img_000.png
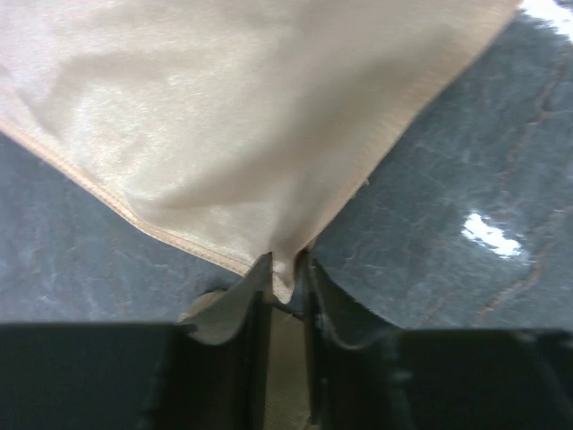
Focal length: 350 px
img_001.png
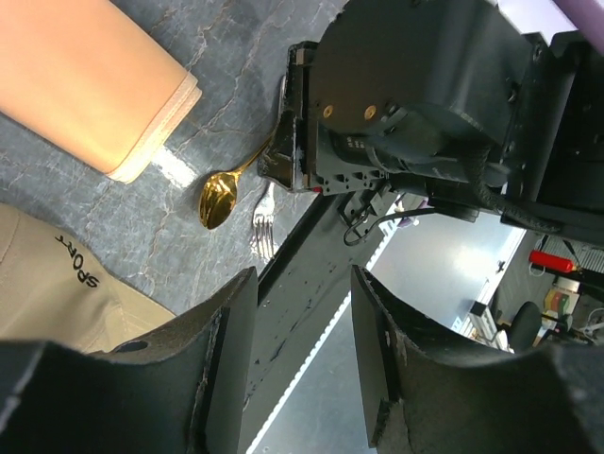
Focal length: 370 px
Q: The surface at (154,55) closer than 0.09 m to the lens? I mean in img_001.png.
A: no
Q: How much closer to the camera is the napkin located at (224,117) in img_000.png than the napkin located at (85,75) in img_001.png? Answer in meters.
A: 0.081 m
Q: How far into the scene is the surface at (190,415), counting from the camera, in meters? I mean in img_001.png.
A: 0.066 m
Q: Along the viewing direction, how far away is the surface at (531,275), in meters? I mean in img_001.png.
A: 3.711 m
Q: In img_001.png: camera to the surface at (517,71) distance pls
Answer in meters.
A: 0.134 m
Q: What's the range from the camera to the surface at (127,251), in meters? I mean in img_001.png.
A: 0.277 m
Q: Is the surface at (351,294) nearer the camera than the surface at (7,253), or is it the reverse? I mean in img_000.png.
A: the surface at (351,294)
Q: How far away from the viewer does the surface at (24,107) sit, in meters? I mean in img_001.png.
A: 0.201 m
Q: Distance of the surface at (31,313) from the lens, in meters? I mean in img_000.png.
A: 0.272 m
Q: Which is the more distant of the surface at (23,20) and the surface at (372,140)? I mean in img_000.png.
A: the surface at (23,20)
